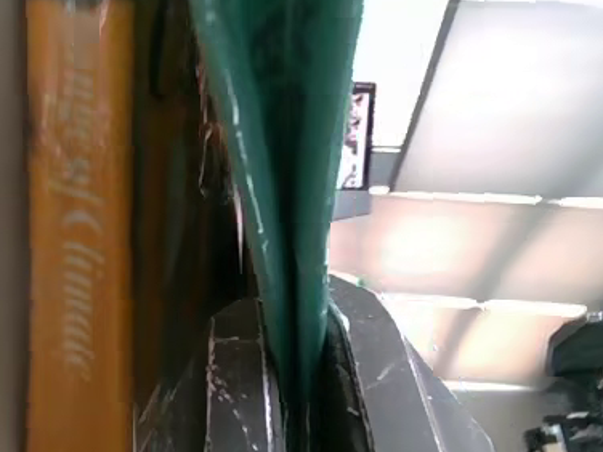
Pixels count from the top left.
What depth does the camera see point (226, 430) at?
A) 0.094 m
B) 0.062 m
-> B
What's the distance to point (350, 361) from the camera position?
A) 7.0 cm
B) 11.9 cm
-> A
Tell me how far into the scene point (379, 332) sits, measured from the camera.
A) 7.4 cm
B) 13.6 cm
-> A
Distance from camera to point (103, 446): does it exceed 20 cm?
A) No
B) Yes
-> A
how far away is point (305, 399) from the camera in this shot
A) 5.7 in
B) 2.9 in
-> B
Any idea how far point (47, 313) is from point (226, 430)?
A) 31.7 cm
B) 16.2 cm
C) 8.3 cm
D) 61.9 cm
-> C
